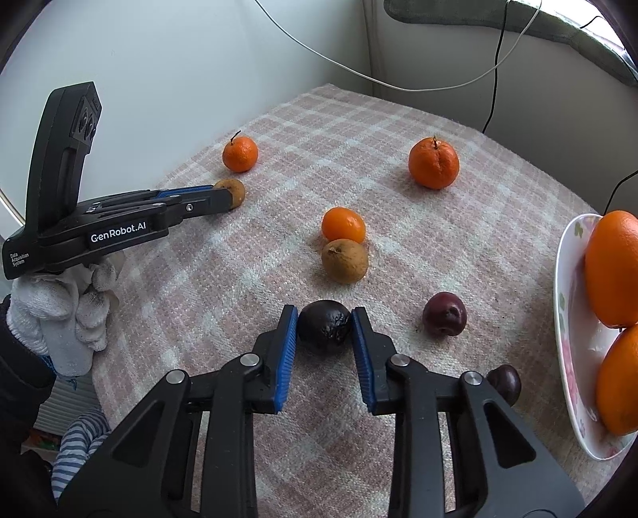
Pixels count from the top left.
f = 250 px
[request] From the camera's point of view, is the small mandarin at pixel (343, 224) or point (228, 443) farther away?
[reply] The small mandarin at pixel (343, 224).
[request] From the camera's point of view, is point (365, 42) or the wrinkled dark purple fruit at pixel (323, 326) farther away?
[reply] Point (365, 42).
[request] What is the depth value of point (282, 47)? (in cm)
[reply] 25.8 centimeters.
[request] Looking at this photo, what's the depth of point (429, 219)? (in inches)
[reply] 6.3 inches.
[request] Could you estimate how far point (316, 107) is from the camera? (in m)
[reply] 0.288 meters.
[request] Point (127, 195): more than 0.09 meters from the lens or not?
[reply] Yes.
